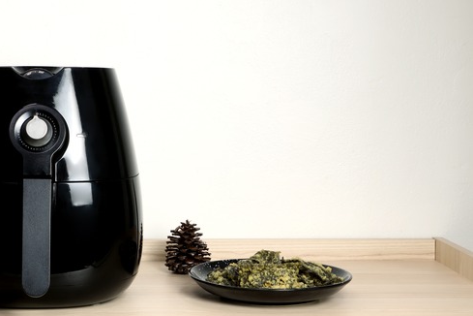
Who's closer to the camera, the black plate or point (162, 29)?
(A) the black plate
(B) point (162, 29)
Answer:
A
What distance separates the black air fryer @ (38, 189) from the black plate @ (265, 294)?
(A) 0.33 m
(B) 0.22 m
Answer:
A
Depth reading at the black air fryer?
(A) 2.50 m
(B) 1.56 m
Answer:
B
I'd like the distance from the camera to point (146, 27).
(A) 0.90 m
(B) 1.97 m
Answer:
B
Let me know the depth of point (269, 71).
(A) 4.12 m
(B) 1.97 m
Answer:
B
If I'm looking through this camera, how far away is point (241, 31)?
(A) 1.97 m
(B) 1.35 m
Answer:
A
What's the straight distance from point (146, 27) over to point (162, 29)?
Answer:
0.03 m
